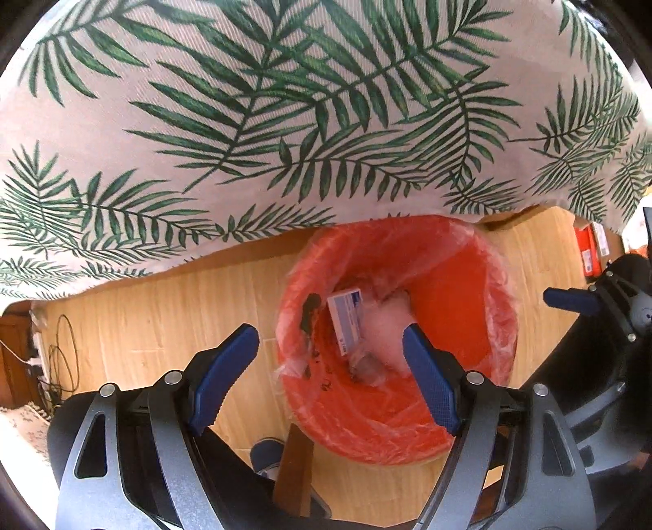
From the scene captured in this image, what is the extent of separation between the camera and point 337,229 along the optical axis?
0.261 metres

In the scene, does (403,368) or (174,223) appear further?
(403,368)

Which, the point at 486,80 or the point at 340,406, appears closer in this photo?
the point at 486,80

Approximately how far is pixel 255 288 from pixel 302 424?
354 millimetres

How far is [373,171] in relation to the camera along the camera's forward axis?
0.500 ft

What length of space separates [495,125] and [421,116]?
53 millimetres

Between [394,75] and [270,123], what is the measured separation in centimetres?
5.6

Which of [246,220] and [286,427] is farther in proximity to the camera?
[286,427]

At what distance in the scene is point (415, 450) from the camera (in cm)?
22.5

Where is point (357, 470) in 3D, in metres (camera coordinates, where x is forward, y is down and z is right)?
(0.446, 0.486, 0.079)

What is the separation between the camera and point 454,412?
2.43 inches

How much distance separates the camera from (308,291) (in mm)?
273

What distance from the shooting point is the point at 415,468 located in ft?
1.463

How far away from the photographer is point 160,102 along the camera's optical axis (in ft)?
0.208

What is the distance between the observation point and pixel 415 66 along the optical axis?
71 mm

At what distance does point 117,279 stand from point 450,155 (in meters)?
0.347

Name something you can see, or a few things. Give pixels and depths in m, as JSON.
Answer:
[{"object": "palm-leaf cloth", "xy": [285, 122], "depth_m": 0.095}, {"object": "red bin", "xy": [401, 421], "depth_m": 0.277}, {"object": "white-and-blue box", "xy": [346, 318], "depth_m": 0.440}, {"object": "wooden leg", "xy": [294, 468], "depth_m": 0.298}]

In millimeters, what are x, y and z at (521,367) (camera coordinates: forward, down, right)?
(494, 284, 551)
